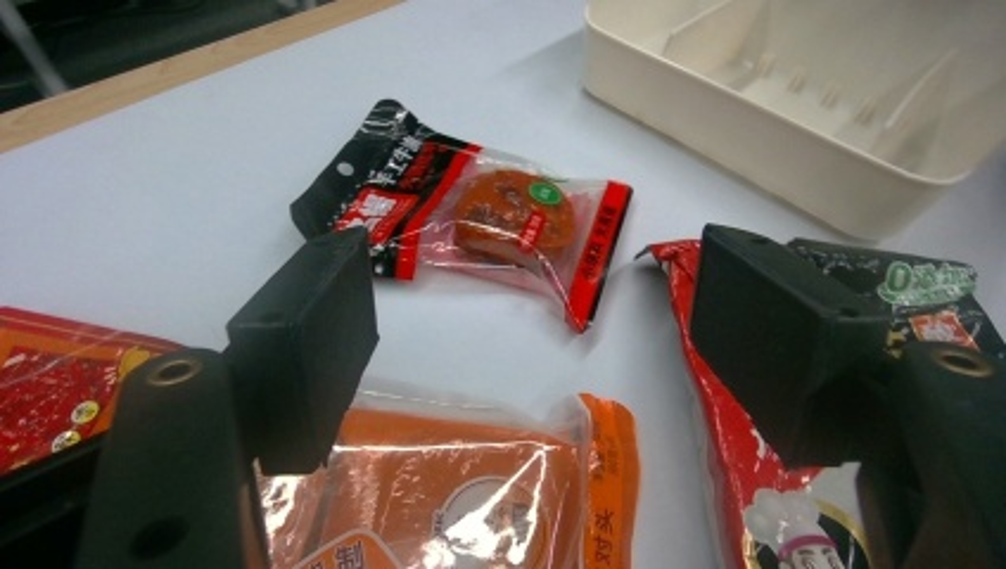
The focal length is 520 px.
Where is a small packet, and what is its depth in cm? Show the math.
Position in the image: (463, 207)
Opposite edges: (329, 167), (606, 267)
Span in the image = √((606 − 329)² + (267 − 167)²) = 294 px
Actual span ≈ 15.0 cm
Distance from the camera = focal length × actual span / span in the image = 520 × 15.0 / 294 = 26.5 cm
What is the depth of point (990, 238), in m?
0.30
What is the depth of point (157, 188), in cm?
27.2
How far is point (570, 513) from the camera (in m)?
0.17
